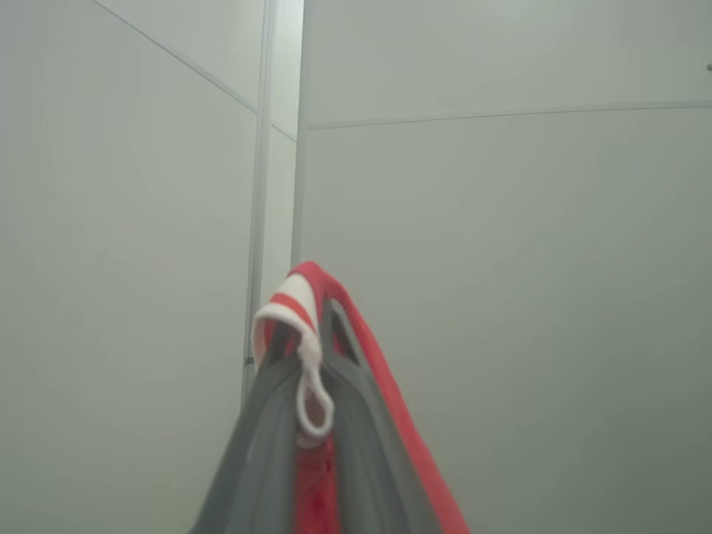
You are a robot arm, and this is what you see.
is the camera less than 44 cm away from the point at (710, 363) No.
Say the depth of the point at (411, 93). ~71.5 cm.
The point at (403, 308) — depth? ~71.0 cm.
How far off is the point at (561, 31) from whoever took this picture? ~65.4 cm.
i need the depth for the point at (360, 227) ~73.6 cm.
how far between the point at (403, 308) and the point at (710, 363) ~48.8 cm.
